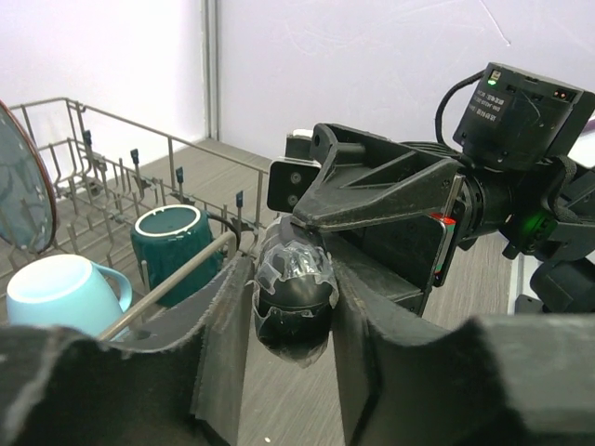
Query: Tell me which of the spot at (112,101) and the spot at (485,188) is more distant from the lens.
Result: The spot at (112,101) is farther.
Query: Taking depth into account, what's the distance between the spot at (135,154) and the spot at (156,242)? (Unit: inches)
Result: ~8.6 in
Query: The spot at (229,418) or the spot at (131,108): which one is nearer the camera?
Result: The spot at (229,418) is closest.
